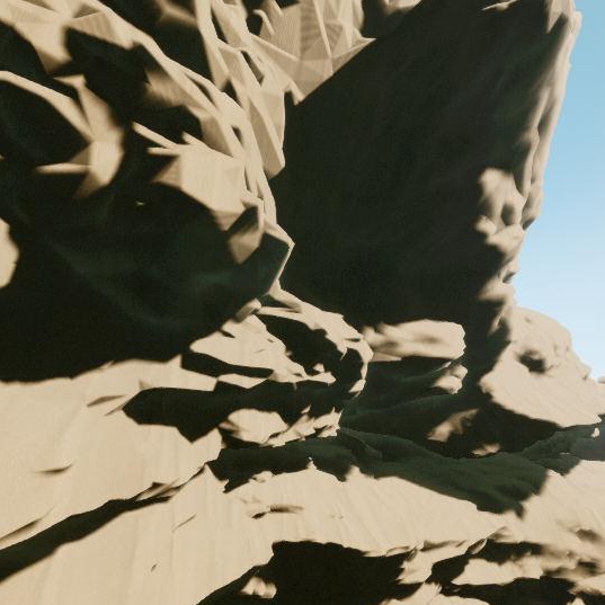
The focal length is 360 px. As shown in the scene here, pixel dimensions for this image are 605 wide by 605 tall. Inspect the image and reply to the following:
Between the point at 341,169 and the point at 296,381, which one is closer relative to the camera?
the point at 296,381

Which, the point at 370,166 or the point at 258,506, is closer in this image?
the point at 258,506

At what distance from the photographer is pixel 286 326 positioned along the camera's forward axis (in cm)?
1633

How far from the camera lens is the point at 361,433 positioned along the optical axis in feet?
139

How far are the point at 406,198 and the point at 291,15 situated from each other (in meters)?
11.3

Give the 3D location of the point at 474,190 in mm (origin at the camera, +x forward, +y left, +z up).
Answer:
(23249, -10785, 7003)

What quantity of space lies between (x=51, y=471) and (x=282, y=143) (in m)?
14.5

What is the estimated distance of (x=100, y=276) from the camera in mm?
9073

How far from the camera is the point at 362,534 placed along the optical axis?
50.7 feet

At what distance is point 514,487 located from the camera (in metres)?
26.4

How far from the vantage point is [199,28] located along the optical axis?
10980 mm

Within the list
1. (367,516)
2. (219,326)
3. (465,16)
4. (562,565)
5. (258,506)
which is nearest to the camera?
(219,326)

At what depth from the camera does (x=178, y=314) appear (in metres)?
10.7

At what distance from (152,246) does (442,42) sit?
19.8 metres

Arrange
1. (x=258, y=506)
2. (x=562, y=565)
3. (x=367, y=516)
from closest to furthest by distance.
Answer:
(x=258, y=506)
(x=367, y=516)
(x=562, y=565)

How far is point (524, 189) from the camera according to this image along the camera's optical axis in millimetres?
26545

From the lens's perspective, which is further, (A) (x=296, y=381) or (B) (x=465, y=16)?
(B) (x=465, y=16)

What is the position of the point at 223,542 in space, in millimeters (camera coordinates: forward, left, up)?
(10457, 2341, -7067)

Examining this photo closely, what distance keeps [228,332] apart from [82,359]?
17.7ft

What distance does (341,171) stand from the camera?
822 inches

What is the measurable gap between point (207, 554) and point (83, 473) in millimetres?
4465

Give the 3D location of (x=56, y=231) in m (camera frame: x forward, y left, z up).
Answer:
(7.95, 5.58, 1.60)

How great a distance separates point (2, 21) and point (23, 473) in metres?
8.73
